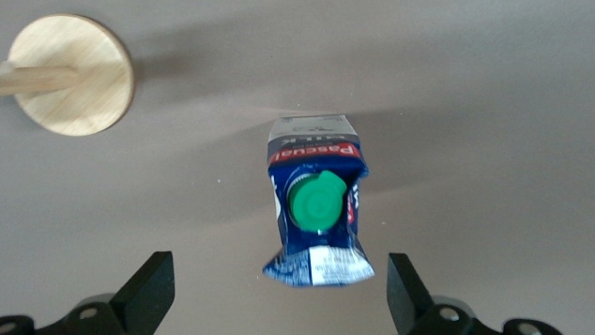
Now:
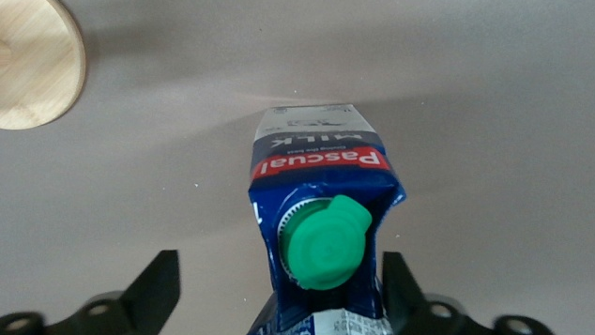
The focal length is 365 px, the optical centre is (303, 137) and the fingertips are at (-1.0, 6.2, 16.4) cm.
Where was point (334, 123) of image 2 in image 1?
[328, 129]
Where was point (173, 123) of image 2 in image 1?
[201, 130]
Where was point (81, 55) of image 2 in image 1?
[130, 77]
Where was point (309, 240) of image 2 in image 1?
[306, 198]
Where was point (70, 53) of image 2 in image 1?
[123, 75]
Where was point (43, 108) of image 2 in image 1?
[100, 119]
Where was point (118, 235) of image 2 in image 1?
[154, 221]
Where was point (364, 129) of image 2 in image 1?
[348, 133]
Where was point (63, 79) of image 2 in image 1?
[116, 96]
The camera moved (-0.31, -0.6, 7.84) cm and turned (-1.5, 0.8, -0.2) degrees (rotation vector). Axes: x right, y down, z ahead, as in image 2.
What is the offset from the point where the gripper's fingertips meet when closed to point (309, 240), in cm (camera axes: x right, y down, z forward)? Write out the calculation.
Match in image 1: (306, 198)
Lens distortion: small
Corrected for the turn = (306, 198) rotated by (1.5, -0.8, 0.2) degrees = (301, 188)
Shift in y = 188 − 240 = -52 px
Pixels from centre = 188 − 137 = 51 px
Depth = (focal length × move down − pixels from centre × move ahead) ÷ shift = (365 × (-0.6) − 51 × 7.84) ÷ (-52) = (-219 − 399.84) ÷ (-52) = -618.84 ÷ (-52) = 11.9 cm
Right of the camera = (x − centre x) × depth ÷ focal length = (309 − 303) × 11.9 ÷ 365 = 0.2 cm
Down from the camera = (y − centre y) × depth ÷ focal length = (240 − 137) × 11.9 ÷ 365 = 3.4 cm
From the fingertips = (right, down, depth) − fingertips = (0.2, 3.4, 11.9) − (-1.0, 6.2, 16.4) = (1.2, -2.8, -4.5) cm
Between the fingers? no
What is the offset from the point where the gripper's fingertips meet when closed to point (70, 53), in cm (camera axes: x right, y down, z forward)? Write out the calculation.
Match in image 1: (123, 75)
Lens distortion: small
Corrected for the turn = (123, 75) rotated by (1.5, -0.8, 0.2) degrees = (116, 64)
Shift in x = 116 − 70 = 46 px
Pixels from centre = 116 − 303 = -187 px
Depth = (focal length × move right − pixels from centre × move ahead) ÷ shift = (365 × (-0.31) − (-187) × 7.84) ÷ 46 = (-113.15 − (-1466.08)) ÷ 46 = 1352.93 ÷ 46 = 29.4 cm
Right of the camera ≈ -19.0 cm
Down from the camera ≈ -6.9 cm
From the fingertips = (right, down, depth) − fingertips = (-19.0, -6.9, 29.4) − (-1.0, 6.2, 16.4) = (-18.0, -13.1, 13.0) cm
Between the fingers? no
